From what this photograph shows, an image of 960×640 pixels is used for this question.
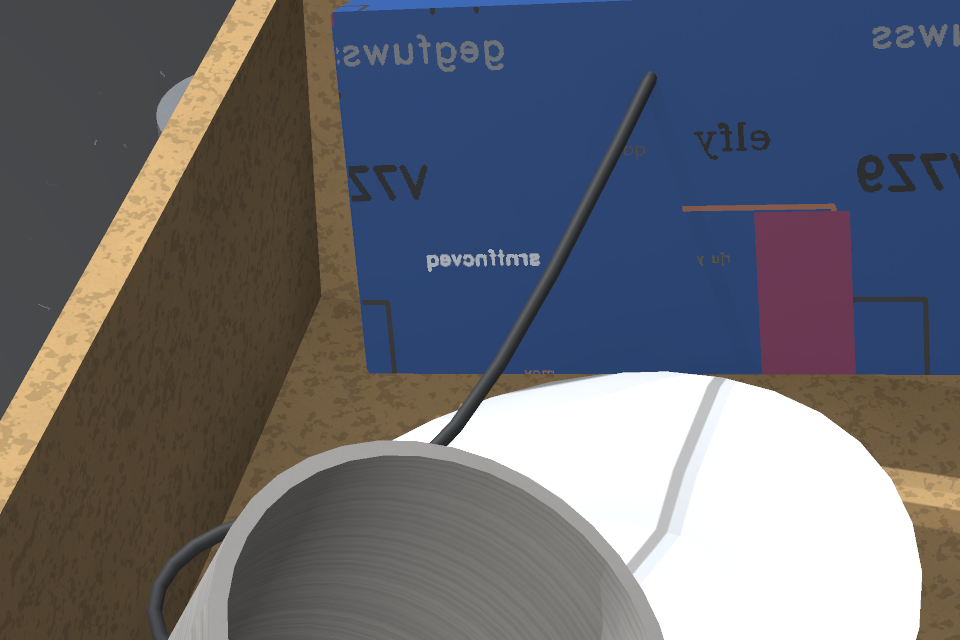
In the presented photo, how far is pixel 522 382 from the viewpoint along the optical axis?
0.665 meters

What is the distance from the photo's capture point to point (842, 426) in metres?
0.651

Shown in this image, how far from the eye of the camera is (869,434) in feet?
2.127

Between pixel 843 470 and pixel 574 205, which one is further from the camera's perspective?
pixel 574 205

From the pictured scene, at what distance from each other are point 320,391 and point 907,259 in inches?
7.80

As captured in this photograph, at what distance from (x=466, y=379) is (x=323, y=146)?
77mm

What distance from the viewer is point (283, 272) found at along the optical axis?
2.127 ft

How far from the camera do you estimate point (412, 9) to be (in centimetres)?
53.8

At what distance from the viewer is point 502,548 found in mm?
408

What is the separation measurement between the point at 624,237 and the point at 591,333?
0.025m

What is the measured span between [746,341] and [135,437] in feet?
0.468

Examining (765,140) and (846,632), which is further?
(765,140)

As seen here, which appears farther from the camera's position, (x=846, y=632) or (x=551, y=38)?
(x=551, y=38)

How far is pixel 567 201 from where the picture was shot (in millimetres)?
543

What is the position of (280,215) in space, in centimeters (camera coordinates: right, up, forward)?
(-5.4, 2.8, 63.7)

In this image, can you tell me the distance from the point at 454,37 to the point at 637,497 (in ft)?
0.371

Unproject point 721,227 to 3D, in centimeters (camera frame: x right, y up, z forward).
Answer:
(5.5, 2.1, 53.6)

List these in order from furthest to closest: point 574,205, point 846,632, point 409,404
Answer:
point 409,404 → point 574,205 → point 846,632

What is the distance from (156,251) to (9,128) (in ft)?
0.814

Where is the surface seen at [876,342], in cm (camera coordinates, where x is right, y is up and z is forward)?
(9.1, -0.5, 53.6)

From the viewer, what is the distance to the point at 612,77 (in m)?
0.532

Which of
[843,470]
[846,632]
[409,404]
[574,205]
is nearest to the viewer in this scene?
[846,632]

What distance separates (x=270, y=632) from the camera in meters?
0.432
